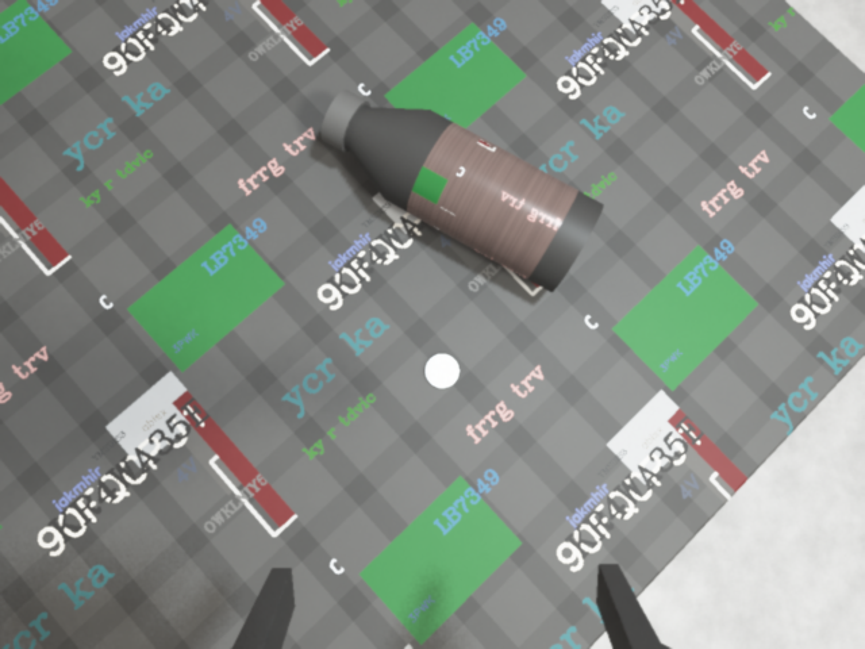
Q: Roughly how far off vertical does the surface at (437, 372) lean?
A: 90°.
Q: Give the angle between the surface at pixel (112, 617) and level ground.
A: 0°.
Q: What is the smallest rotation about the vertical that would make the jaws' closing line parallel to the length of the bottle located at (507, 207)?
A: 30°.
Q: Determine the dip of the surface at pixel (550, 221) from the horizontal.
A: 9°.
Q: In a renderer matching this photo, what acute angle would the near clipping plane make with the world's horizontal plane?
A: 10°.
